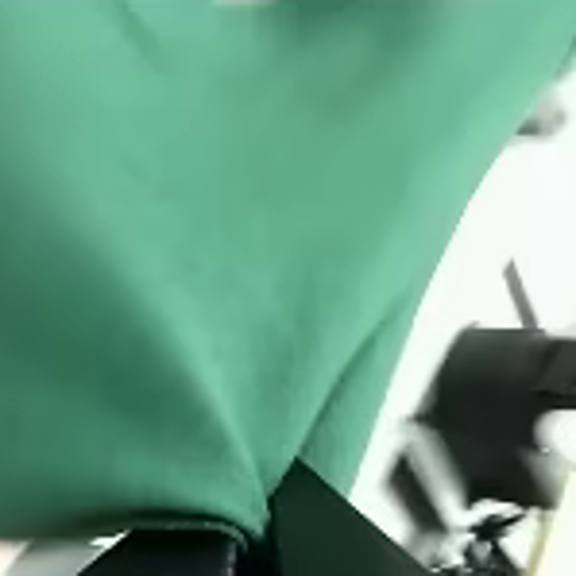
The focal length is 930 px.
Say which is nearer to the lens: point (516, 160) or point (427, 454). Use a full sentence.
When point (516, 160) and point (427, 454) are compared by distance to the camera, the closer is point (427, 454).
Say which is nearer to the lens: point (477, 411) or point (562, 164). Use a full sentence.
When point (477, 411) and point (562, 164) are compared by distance to the camera, the closer is point (477, 411).
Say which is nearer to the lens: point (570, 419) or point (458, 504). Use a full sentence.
When point (570, 419) and point (458, 504) are compared by distance to the camera, the closer is point (570, 419).
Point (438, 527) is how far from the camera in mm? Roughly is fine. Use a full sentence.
The camera sees point (438, 527) at a depth of 715 mm.
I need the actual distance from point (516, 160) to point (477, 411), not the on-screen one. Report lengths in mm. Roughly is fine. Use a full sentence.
A straight line from point (516, 160) to point (477, 411) would be 272 mm long.
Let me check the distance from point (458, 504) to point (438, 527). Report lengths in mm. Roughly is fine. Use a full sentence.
Measured in 3D, the distance from point (458, 504) to point (438, 527) is 23 mm.
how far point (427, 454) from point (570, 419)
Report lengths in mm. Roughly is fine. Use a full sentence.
A string stretched from point (427, 454) to point (570, 419) would measure 119 mm.
